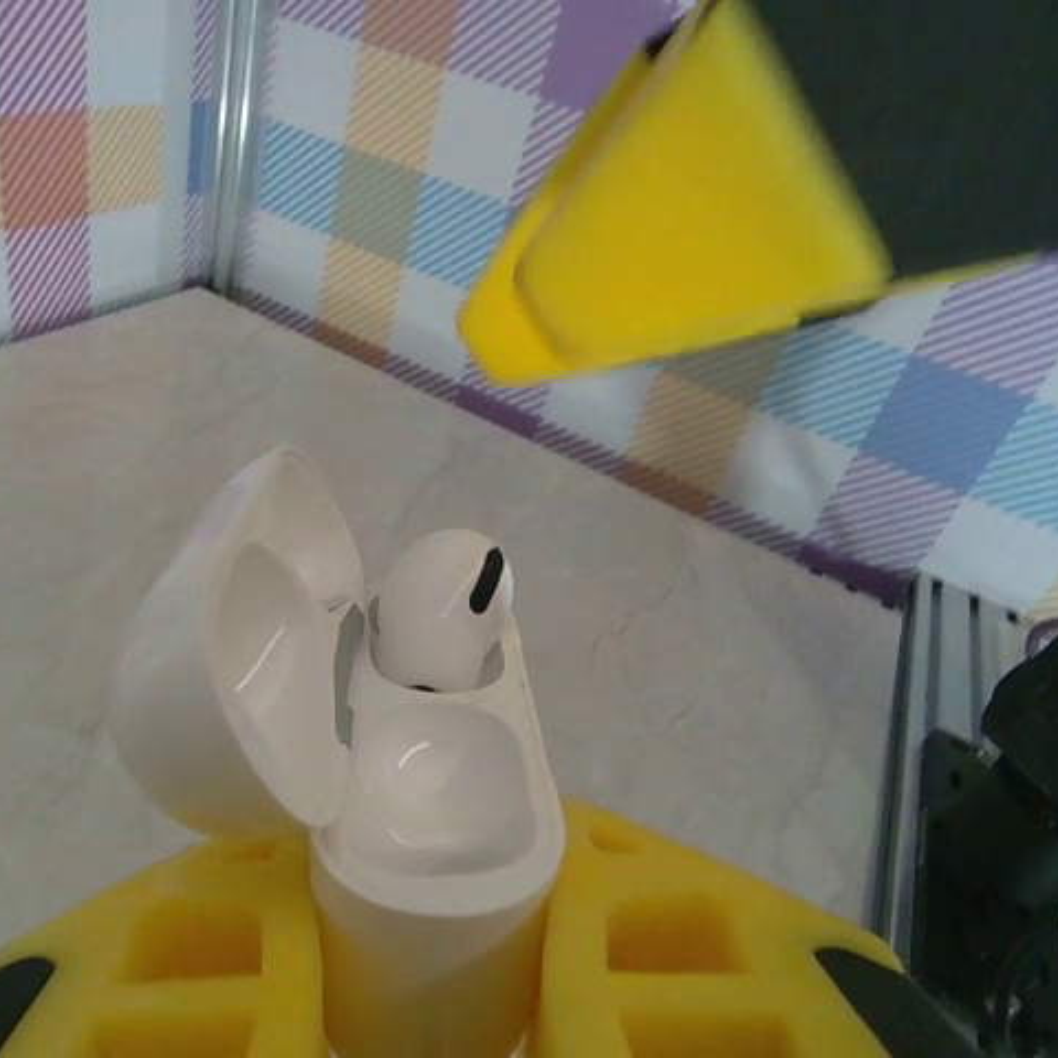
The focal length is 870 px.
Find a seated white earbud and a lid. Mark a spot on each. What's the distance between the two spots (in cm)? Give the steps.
Seated white earbud: pixel (446, 596), depth ~ 9.6 cm
Lid: pixel (236, 726), depth ~ 5.9 cm
Difference across the image ~ 1.7 cm
Depth difference = 9.6 - 5.9 = 3.7 cm
Total distance = sqrt(difference across the image**2 + depth difference**2) = sqrt(1.7**2 + 3.7**2) = 4.1 cm
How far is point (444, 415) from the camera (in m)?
0.764
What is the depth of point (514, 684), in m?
0.091
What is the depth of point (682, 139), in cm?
9.2
